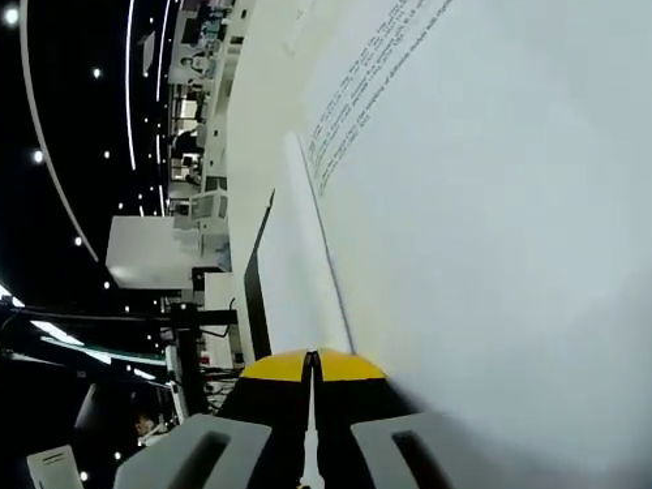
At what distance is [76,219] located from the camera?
2.53 m

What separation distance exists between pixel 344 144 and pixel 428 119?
5.7cm

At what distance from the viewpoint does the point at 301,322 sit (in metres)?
0.20

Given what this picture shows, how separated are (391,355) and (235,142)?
0.64 m

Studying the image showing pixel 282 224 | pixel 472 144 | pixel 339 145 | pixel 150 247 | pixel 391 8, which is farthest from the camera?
pixel 150 247

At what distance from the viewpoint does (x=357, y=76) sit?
0.389 feet

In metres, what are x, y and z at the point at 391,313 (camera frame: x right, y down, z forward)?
(0.026, 0.027, 0.103)

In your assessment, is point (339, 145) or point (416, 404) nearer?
point (416, 404)

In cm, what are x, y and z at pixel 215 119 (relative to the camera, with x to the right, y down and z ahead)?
(-97.3, -111.8, 213.4)

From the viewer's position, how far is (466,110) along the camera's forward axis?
6.8 cm

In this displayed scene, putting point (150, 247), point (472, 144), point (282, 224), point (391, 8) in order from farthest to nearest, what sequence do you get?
1. point (150, 247)
2. point (282, 224)
3. point (391, 8)
4. point (472, 144)

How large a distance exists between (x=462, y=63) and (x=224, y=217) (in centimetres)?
324.1

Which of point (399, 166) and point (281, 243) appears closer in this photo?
point (399, 166)

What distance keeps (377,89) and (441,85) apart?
0.125 ft

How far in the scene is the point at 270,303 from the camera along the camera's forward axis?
289mm

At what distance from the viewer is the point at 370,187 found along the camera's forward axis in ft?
0.38

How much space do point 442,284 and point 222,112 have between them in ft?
8.48

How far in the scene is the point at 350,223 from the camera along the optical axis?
0.13m

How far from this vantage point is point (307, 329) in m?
0.19

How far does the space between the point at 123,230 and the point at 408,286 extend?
4975 mm

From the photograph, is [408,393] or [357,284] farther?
[357,284]

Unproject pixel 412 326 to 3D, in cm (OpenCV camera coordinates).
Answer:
(3.1, 2.9, 9.2)

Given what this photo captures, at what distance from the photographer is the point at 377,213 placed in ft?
0.37
